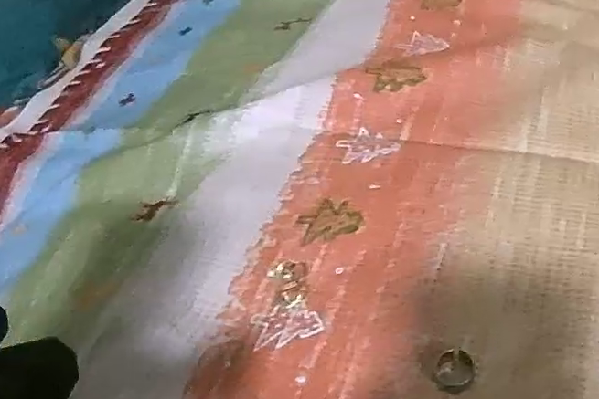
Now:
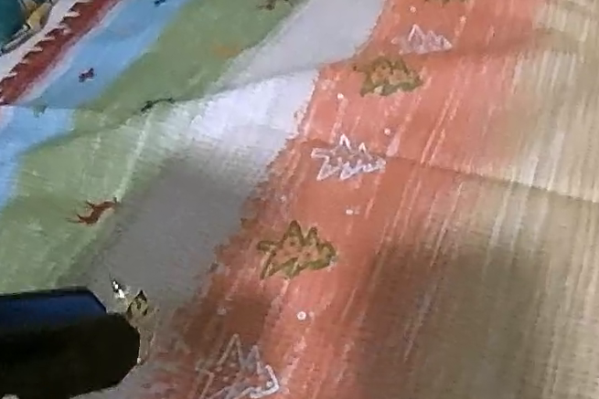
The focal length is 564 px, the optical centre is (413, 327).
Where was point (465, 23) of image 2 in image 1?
[459, 24]
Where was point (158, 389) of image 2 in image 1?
[221, 340]
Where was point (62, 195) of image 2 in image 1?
[120, 199]
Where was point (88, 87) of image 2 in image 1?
[130, 110]
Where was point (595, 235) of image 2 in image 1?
[582, 185]
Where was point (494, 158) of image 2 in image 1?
[491, 133]
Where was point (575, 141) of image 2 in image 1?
[560, 112]
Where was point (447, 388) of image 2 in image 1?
[464, 314]
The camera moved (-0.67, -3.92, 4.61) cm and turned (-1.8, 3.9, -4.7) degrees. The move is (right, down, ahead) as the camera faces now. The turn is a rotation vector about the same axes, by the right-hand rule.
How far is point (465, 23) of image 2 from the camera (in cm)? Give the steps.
Same point in image 1: (459, 24)
Lens distortion: too large to triangulate
Depth: about 37.1 cm
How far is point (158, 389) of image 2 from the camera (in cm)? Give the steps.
Same point in image 1: (221, 340)
Lens distortion: too large to triangulate
Depth: about 23.7 cm
